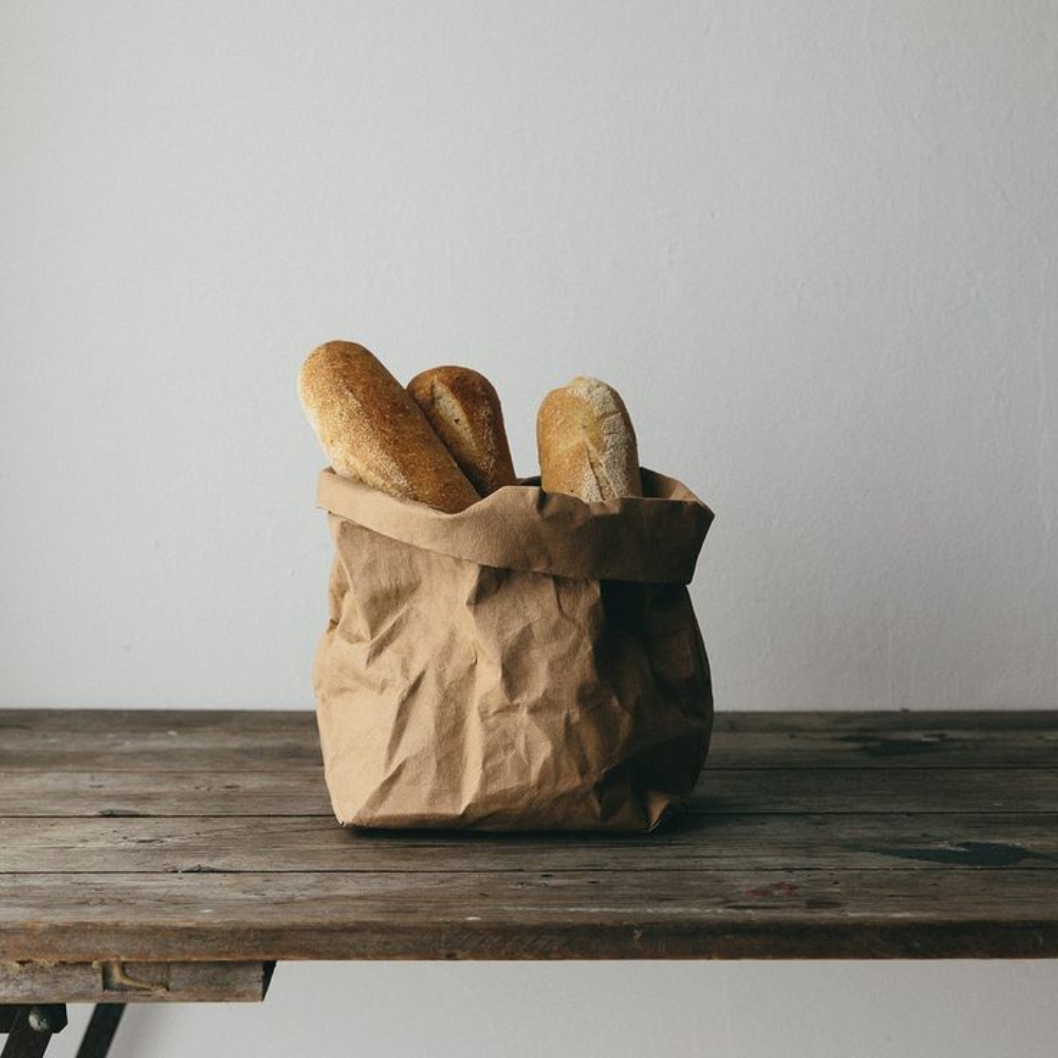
From the lens, the bread loaf at (378, 429) is about 1.1 m away.
Of point (1044, 361) and the brown paper bag at (512, 660), the one nearer the lens is the brown paper bag at (512, 660).
The distance between the lens and point (406, 6) is 1.4 m.
From the lens, point (84, 86) is about 1.4 m away.
The camera sees point (565, 76) at a depth of 1.4 m.
The distance of the brown paper bag at (512, 660) from point (406, 6) is about 0.6 m.
